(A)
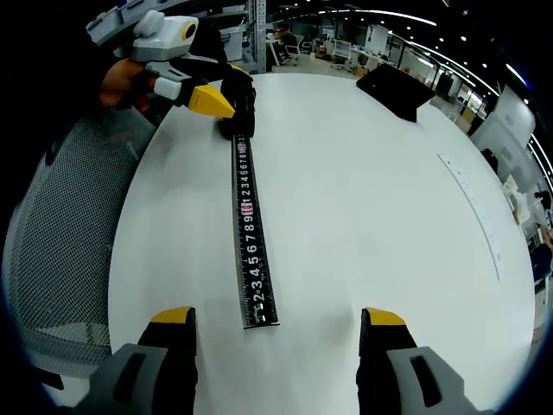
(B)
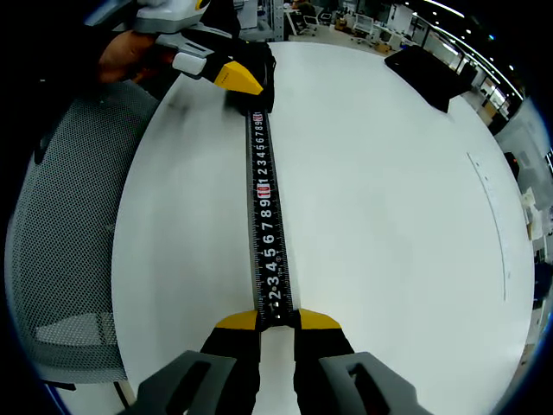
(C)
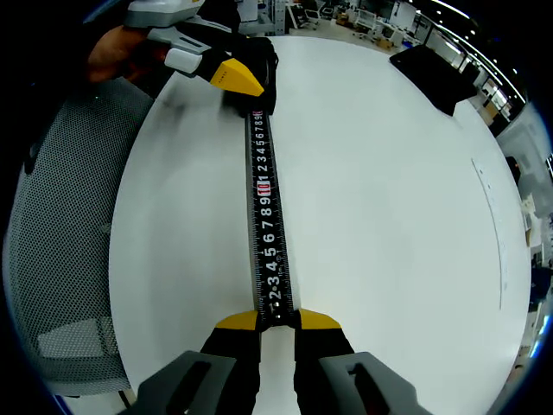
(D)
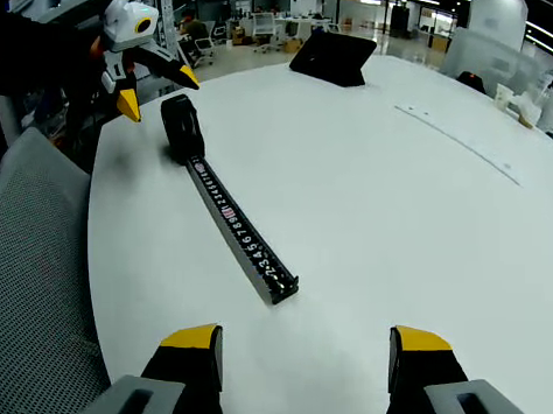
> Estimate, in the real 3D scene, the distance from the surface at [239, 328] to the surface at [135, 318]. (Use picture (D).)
10.0 centimeters
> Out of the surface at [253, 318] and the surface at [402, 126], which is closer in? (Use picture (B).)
the surface at [253, 318]
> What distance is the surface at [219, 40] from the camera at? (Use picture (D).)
425.3 centimeters
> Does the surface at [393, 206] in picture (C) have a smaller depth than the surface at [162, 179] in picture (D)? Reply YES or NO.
YES
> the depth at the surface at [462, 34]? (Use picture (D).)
65.2 centimeters
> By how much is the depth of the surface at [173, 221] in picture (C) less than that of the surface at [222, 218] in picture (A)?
2.7 centimeters
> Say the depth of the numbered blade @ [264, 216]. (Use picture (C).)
13.0 centimeters
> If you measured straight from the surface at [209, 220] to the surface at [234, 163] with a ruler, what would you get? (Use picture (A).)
7.5 centimeters
